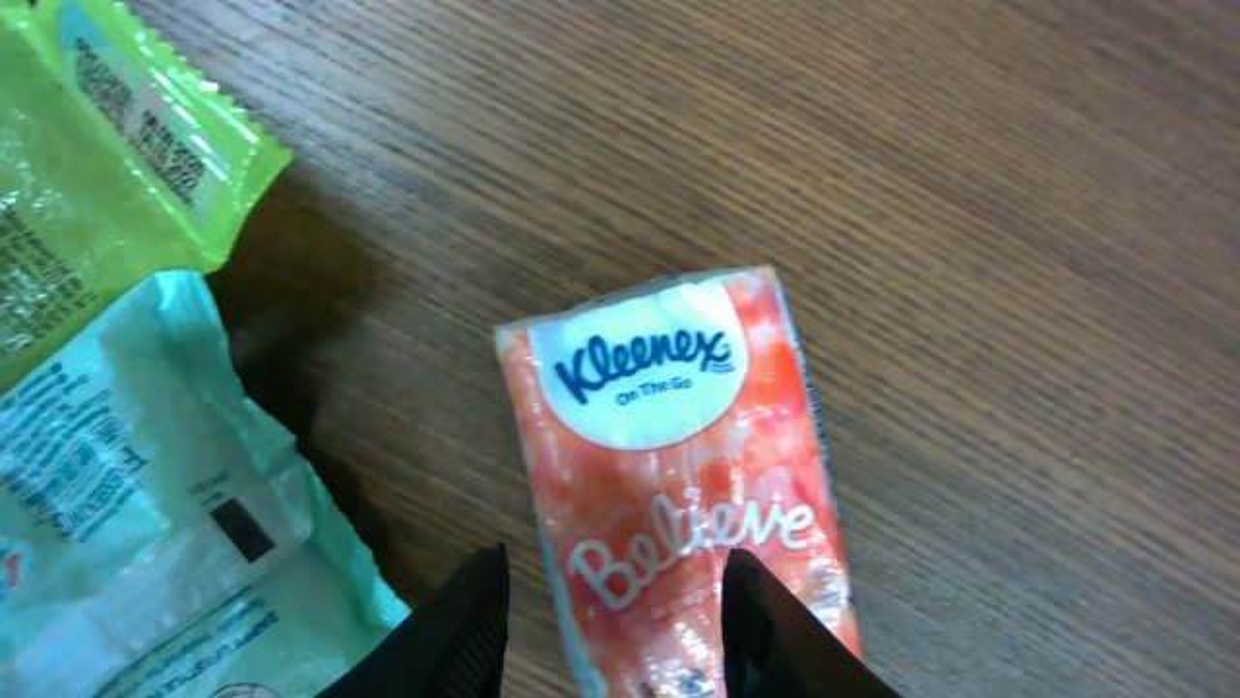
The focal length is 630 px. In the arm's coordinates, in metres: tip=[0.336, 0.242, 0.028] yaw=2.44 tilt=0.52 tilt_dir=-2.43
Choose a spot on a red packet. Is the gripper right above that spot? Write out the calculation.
Red packet: pixel (669, 419)
Spot straight below the gripper: (608, 563)
Offset right in the picture: about 0.010 m
Offset up in the picture: about 0.024 m
Picture right, in the arm's axes = (cos(yaw), sin(yaw)) = (cos(2.44), sin(2.44)) = (-0.764, 0.645)
Picture up, in the arm's axes = (-sin(yaw), cos(yaw)) = (-0.645, -0.764)
Move = offset right * picture right + offset up * picture up = 0.010 * (-0.764, 0.645) + 0.024 * (-0.645, -0.764) = (-0.023, -0.012) m
Target = tip + move = (0.336, 0.242) + (-0.023, -0.012) = (0.313, 0.230) m
Length of the move = sqrt((-0.023)^2 + (-0.012)^2) = 0.026 m
Lined up (within 0.02 m)? 0.026 >= 0.02, so no
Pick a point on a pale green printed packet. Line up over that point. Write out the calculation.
Pale green printed packet: pixel (190, 582)
Spot straight below the gripper: (608, 563)
Offset right in the picture: about -0.065 m
Offset up in the picture: about -0.001 m
Picture right, in the arm's axes = (cos(yaw), sin(yaw)) = (cos(2.44), sin(2.44)) = (-0.764, 0.645)
Picture up, in the arm's axes = (-sin(yaw), cos(yaw)) = (-0.645, -0.764)
Move = offset right * picture right + offset up * picture up = -0.065 * (-0.764, 0.645) + (-0.001) * (-0.645, -0.764) = (0.050, -0.041) m
Target = tip + move = (0.336, 0.242) + (0.050, -0.041) = (0.386, 0.201) m
Length of the move = sqrt(0.050^2 + (-0.041)^2) = 0.065 m
Lined up already (within 0.02 m)? 0.065 >= 0.02, so no
